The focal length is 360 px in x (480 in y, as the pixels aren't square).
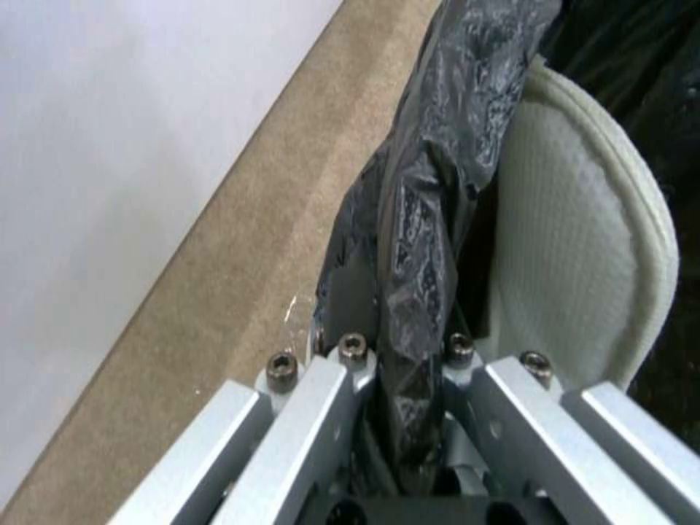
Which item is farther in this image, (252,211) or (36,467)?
(252,211)

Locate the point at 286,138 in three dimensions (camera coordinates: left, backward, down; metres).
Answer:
(0.121, -0.682, -0.177)

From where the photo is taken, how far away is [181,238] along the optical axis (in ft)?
1.758

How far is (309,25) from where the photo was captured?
72.9 centimetres

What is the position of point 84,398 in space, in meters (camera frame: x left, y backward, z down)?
(0.336, -0.447, 0.130)

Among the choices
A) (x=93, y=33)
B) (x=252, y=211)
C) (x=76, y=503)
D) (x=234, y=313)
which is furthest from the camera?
(x=252, y=211)

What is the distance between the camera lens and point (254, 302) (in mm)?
536

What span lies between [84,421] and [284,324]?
262 millimetres

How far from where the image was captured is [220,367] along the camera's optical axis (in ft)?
1.610

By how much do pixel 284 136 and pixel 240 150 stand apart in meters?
0.096

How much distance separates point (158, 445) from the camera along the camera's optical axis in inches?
17.43

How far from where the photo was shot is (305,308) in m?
0.545

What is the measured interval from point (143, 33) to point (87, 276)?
0.205 metres

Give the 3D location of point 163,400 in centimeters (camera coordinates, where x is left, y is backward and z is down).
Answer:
(24.3, -46.2, 13.6)

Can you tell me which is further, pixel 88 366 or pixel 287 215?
pixel 287 215

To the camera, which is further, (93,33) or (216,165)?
(216,165)

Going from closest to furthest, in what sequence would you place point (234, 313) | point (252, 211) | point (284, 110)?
point (234, 313)
point (252, 211)
point (284, 110)

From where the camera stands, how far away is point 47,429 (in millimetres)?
405

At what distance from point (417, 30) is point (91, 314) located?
0.832m

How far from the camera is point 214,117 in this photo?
1.703ft

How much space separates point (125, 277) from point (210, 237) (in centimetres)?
14.3

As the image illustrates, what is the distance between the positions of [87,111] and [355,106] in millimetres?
512

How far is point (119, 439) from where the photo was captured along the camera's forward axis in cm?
43.7
